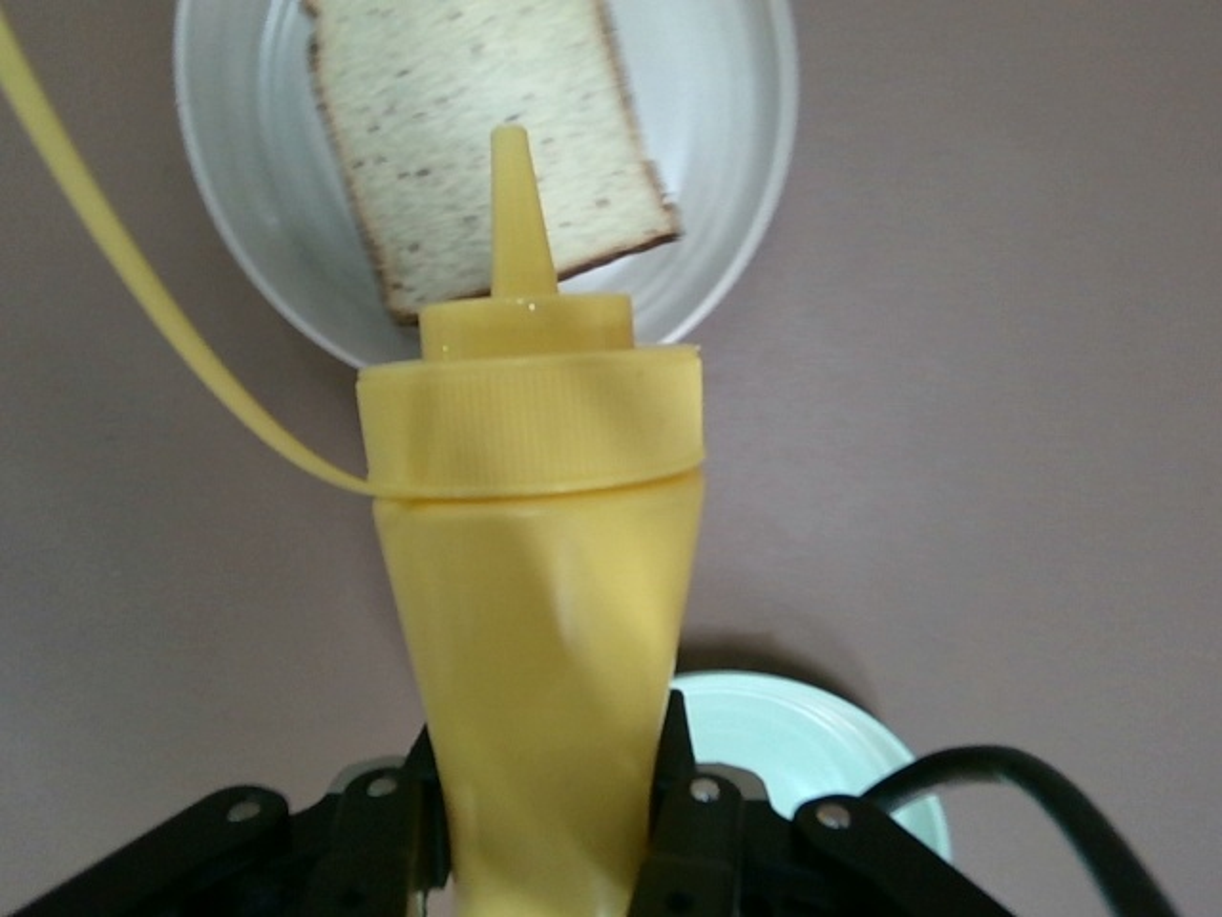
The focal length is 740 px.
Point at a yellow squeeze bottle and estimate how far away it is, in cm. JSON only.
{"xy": [541, 440], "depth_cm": 8.3}
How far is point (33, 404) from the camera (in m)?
0.279
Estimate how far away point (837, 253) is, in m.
0.280
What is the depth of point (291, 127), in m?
0.252
